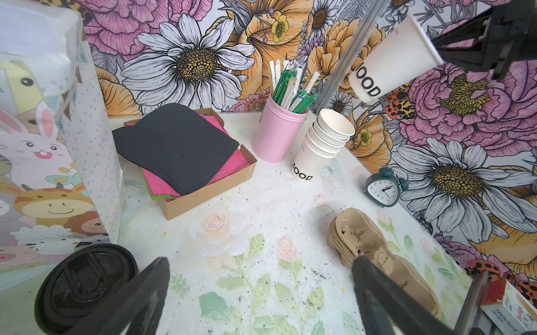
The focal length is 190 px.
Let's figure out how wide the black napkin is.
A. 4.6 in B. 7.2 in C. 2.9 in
B

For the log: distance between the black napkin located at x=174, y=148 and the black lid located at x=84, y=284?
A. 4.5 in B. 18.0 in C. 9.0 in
C

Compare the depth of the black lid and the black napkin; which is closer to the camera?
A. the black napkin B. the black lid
B

